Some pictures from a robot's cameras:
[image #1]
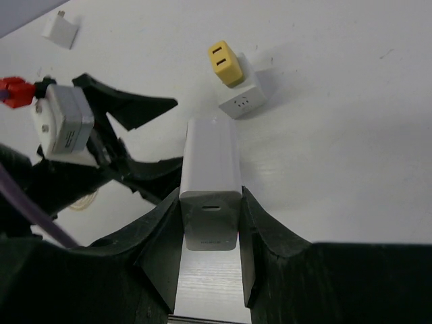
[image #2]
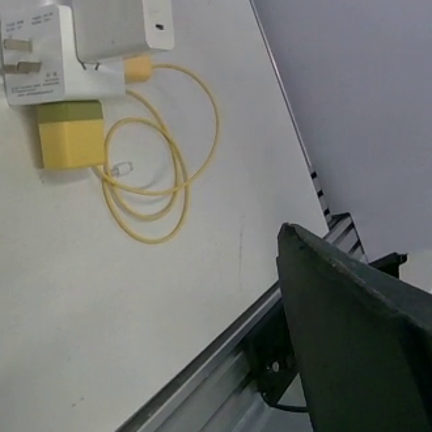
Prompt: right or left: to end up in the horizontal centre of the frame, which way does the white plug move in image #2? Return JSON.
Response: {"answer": "right"}

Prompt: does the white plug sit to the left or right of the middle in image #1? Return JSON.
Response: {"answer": "left"}

